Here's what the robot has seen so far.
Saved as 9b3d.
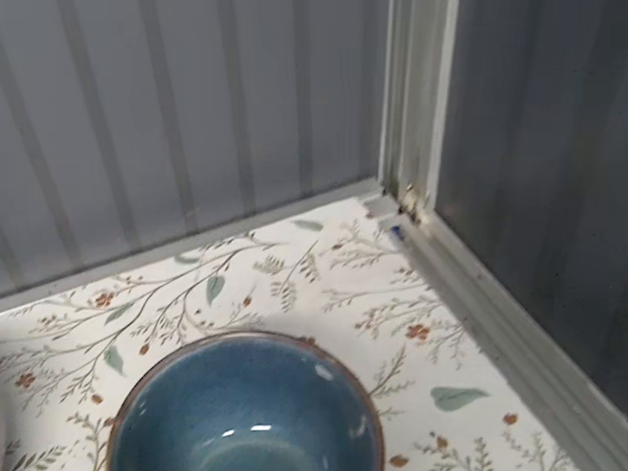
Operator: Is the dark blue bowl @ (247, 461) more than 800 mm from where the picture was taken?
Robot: No.
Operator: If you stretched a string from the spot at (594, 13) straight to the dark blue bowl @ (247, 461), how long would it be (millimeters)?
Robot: 299 mm.
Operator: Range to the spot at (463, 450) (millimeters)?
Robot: 356 mm.
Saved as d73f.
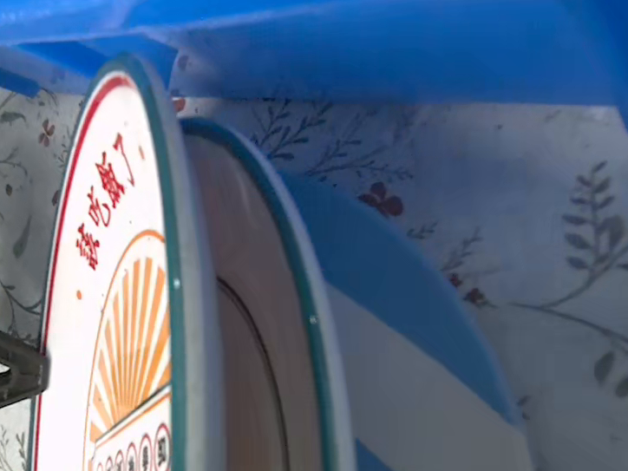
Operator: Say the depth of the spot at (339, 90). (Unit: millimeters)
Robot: 190 mm.
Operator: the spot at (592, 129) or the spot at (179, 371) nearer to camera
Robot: The spot at (179, 371).
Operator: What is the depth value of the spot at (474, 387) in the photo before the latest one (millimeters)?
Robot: 390 mm.
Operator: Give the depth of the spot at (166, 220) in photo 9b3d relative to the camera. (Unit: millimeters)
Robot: 532 mm.
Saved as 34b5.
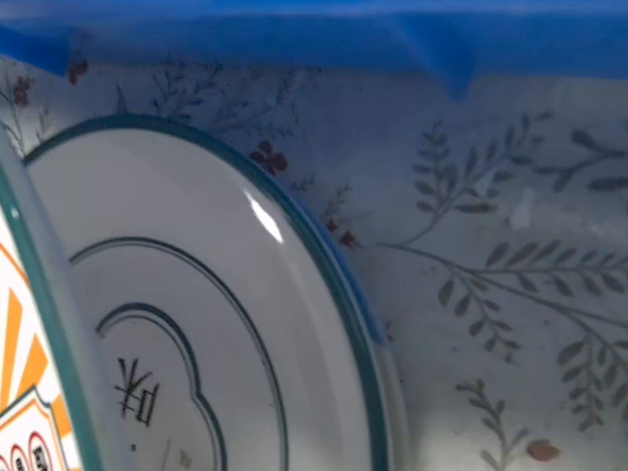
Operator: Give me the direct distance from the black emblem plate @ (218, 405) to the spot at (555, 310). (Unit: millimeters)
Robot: 97 mm.
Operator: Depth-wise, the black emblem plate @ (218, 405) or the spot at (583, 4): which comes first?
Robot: The spot at (583, 4).
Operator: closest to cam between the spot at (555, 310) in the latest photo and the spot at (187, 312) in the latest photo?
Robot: The spot at (555, 310) in the latest photo.
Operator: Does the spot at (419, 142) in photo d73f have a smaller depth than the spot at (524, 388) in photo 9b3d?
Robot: Yes.
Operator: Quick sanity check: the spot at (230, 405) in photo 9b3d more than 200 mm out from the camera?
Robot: Yes.
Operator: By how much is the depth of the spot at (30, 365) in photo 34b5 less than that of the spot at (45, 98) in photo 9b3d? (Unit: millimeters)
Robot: 311 mm.
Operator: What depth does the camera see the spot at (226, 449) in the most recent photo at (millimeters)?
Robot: 183 mm.
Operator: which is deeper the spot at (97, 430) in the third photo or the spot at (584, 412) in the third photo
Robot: The spot at (584, 412) in the third photo.
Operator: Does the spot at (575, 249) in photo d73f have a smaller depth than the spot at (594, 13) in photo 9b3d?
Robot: Yes.
